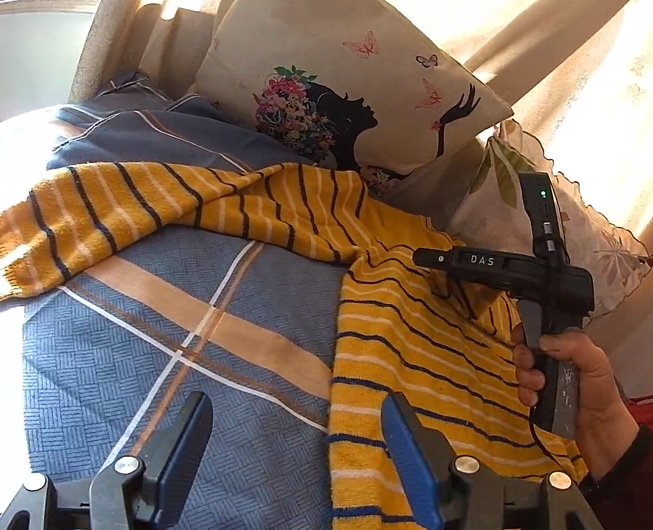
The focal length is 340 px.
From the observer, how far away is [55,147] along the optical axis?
238mm

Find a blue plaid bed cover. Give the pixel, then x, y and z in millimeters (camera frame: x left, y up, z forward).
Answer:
(168,378), at (82, -58, 154)

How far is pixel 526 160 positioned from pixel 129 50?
65.3cm

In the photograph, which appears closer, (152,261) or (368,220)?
(152,261)

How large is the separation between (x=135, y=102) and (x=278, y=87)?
0.203 m

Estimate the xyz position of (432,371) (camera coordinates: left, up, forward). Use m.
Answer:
(-0.088, -0.083, 0.254)

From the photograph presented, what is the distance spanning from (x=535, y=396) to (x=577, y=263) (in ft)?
1.375

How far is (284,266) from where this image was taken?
277 millimetres

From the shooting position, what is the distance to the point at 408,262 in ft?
1.138

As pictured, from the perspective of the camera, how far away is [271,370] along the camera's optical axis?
19.3 cm

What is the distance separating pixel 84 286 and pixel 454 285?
13.00 inches

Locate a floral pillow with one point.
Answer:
[589,246]

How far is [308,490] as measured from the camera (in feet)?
0.468

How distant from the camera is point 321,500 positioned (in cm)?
14.1

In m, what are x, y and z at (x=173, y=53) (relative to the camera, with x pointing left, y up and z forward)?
(0.242, 0.368, 0.442)

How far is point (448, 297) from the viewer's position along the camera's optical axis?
0.352 metres

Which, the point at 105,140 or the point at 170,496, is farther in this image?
the point at 105,140

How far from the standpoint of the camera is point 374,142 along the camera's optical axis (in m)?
0.429

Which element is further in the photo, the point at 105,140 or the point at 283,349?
the point at 105,140
